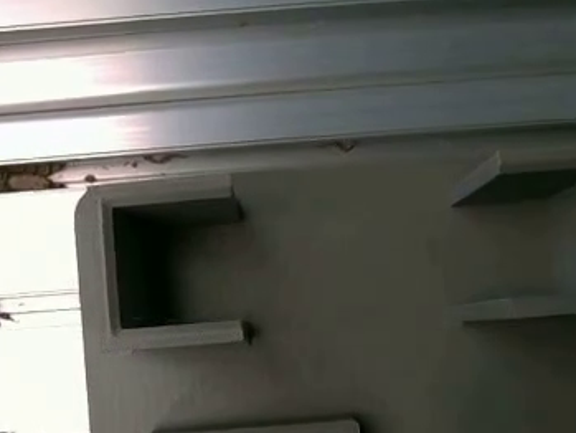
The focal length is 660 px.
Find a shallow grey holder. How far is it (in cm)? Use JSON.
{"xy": [548, 228], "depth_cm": 18.4}
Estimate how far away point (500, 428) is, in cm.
18.5
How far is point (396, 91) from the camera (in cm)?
19.3
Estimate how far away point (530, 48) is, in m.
0.19
